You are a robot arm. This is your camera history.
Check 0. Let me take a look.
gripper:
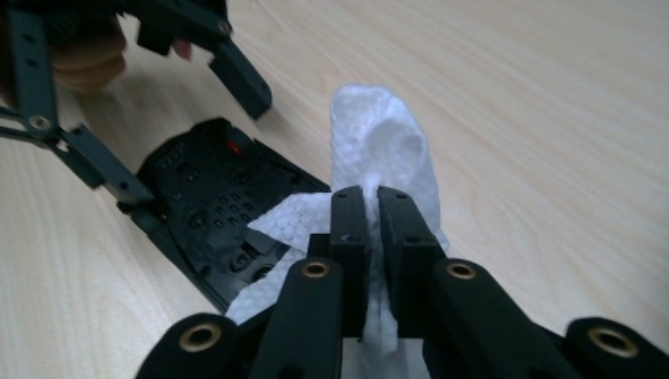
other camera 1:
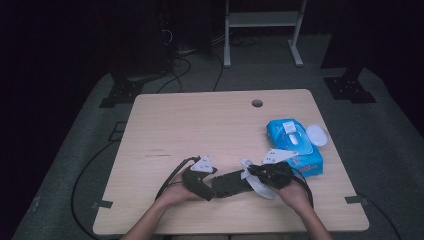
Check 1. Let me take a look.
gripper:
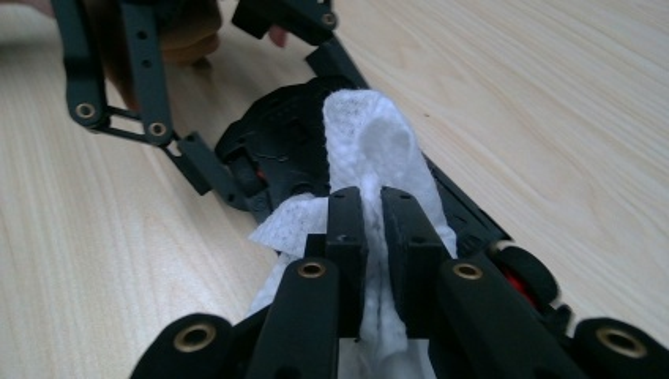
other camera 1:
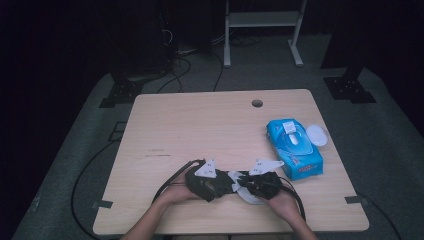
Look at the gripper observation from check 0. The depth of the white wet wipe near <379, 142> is 12.7 centimeters.
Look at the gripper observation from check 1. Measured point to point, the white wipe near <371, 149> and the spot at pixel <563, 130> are 13.4 centimeters apart.
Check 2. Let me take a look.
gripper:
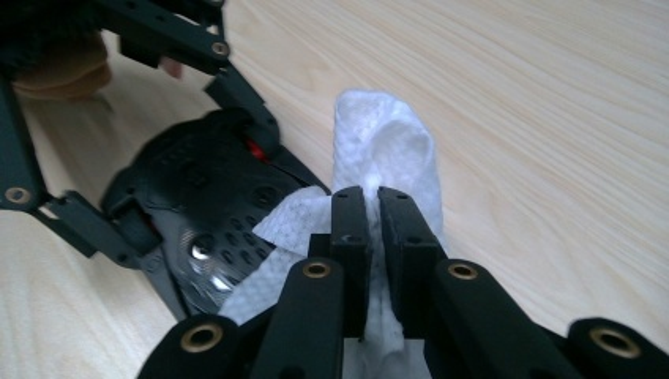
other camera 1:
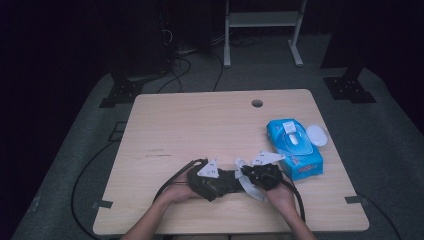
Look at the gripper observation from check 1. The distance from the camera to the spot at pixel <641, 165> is 17.0 centimeters.
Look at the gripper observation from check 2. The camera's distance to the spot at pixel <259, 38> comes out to 24.5 centimeters.
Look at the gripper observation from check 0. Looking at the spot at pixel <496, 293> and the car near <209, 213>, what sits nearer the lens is the spot at pixel <496, 293>.
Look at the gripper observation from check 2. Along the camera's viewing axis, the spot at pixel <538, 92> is 21.7 centimeters out.
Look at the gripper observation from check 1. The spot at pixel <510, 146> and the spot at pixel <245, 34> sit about 18.5 centimeters from each other.
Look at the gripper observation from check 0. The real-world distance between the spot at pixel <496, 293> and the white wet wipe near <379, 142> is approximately 7.6 centimeters.
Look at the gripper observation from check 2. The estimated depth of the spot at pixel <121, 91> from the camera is 21.2 centimeters.
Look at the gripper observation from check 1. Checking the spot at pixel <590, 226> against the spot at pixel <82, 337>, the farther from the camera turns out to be the spot at pixel <590, 226>.
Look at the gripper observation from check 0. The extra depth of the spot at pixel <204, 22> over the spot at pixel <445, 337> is 11.1 centimeters.
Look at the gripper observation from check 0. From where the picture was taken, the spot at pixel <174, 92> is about 24.3 centimeters away.
